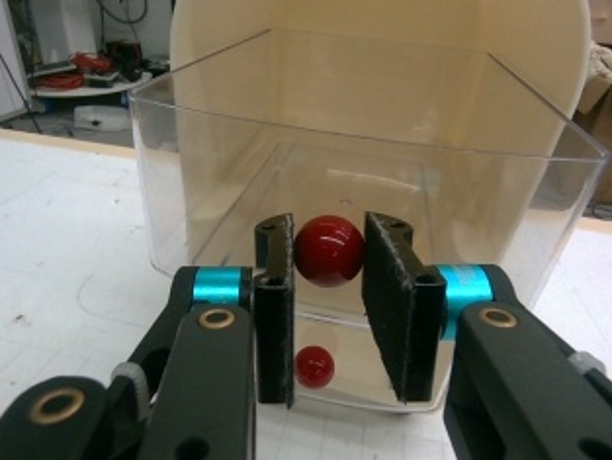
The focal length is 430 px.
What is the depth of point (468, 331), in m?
0.07
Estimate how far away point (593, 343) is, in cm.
27.5
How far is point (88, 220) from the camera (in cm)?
36.1
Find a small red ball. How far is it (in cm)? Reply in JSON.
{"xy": [315, 367], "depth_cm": 17.0}
